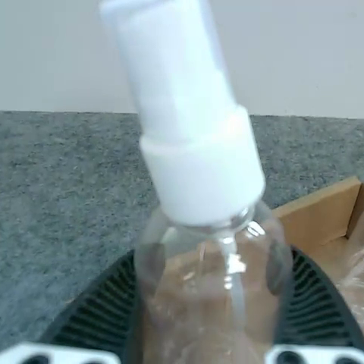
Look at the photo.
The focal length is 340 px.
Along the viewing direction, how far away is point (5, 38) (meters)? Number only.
0.259
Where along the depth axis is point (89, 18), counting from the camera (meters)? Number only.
0.245
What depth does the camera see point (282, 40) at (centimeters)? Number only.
24.6
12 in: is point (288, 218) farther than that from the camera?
No
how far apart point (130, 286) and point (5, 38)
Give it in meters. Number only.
0.238
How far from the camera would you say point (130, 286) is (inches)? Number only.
3.9
